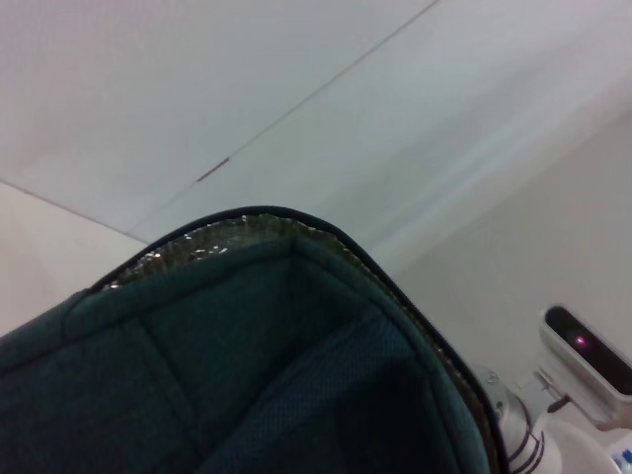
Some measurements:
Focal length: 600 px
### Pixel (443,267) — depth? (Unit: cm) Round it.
174 cm.

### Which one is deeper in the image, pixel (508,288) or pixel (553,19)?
Pixel (508,288).

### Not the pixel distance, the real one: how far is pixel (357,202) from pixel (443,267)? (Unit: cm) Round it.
77 cm.

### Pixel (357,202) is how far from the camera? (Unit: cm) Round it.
105 cm.

